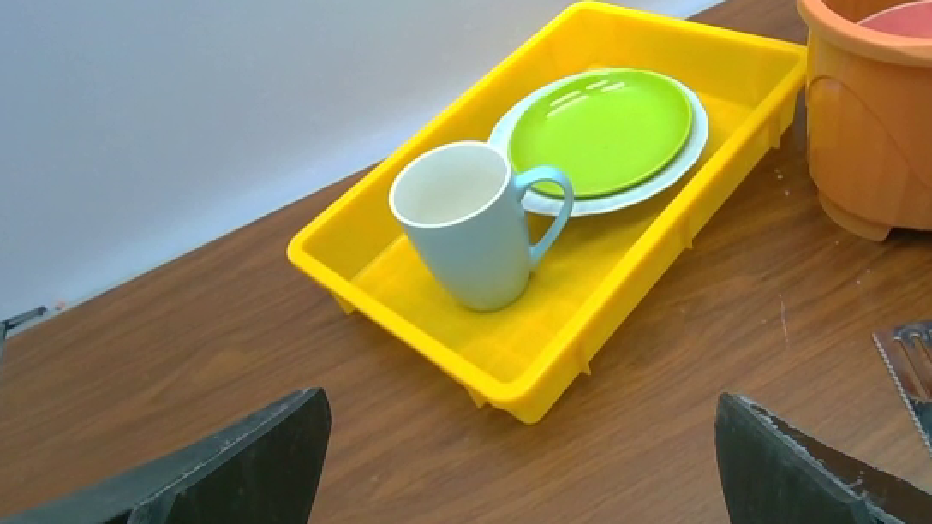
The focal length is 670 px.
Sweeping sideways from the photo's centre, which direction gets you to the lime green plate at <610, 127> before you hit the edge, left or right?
Right.
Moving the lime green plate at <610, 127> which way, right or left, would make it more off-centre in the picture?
Right.
